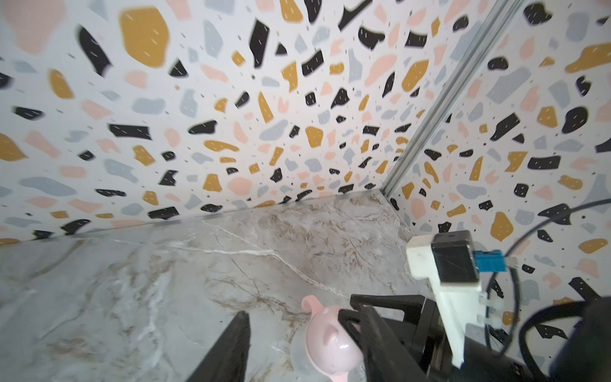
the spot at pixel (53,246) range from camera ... 393 mm
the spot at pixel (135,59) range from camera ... 287 mm
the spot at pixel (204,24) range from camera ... 290 mm
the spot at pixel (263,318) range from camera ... 395 mm
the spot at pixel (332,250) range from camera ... 525 mm
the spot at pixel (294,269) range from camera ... 472 mm
